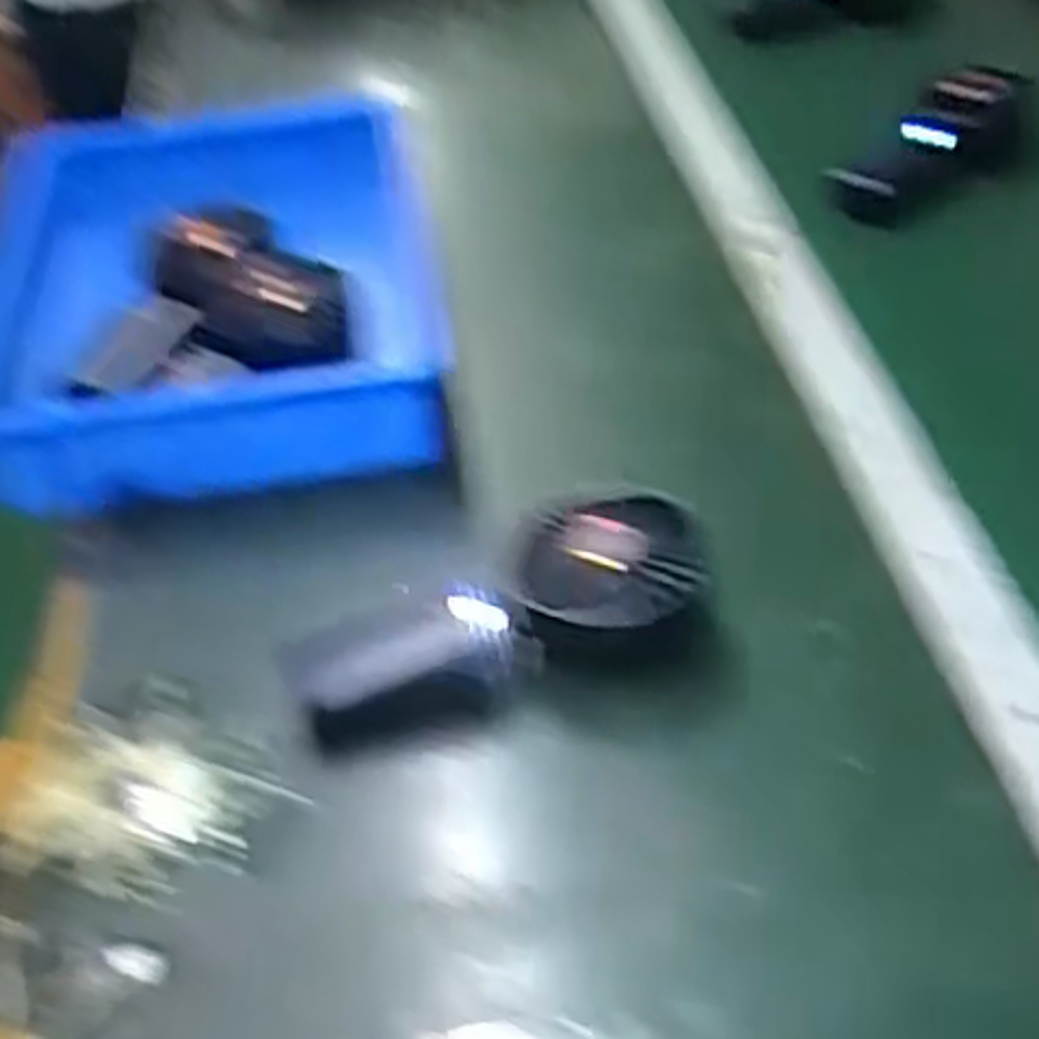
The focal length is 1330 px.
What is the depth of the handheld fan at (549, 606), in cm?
56.1
